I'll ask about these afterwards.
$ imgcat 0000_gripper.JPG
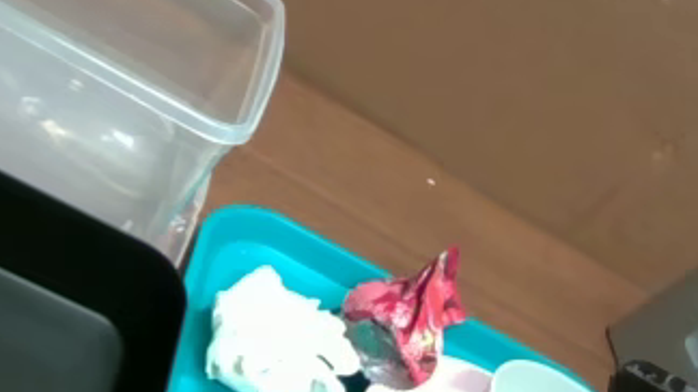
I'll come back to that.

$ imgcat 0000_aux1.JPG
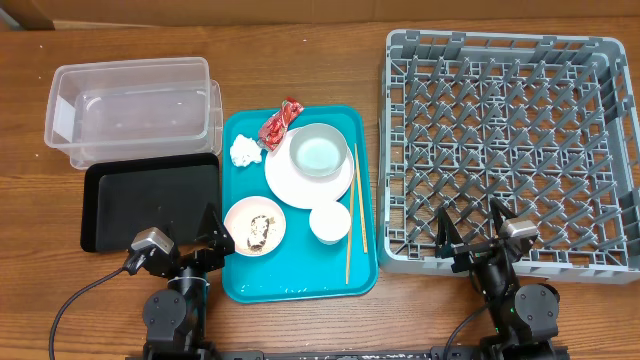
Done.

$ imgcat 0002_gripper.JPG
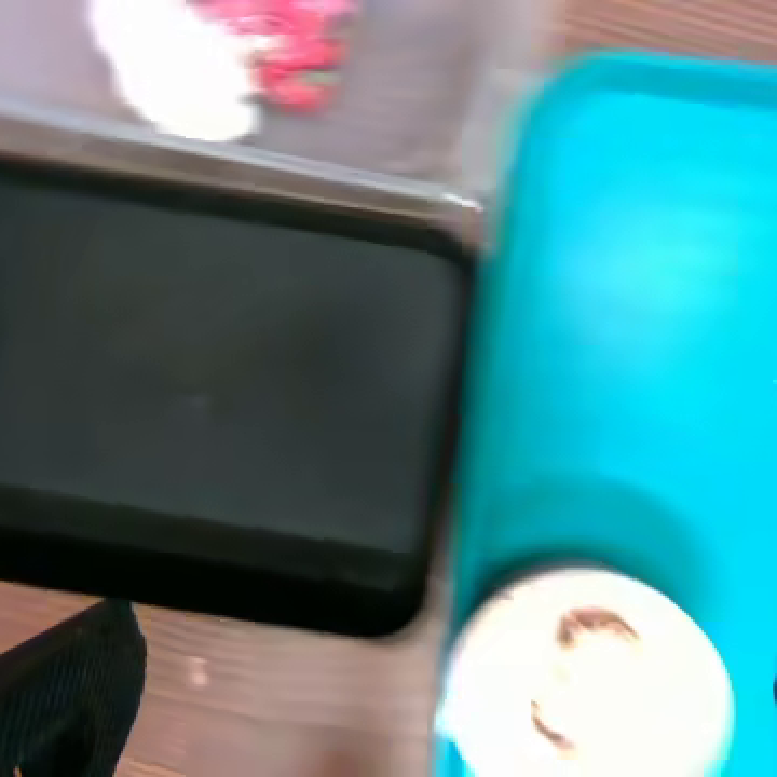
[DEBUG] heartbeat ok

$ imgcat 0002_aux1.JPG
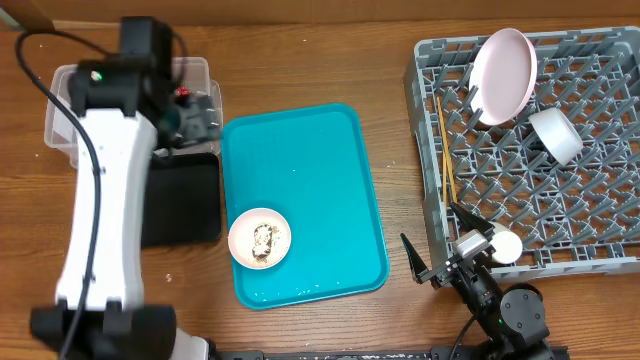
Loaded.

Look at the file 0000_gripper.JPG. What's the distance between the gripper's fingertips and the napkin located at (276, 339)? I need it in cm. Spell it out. Twenty-two centimetres.
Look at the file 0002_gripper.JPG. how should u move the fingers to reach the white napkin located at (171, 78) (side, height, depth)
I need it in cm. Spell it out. Thirteen centimetres to the left; six centimetres up; twenty-eight centimetres forward.
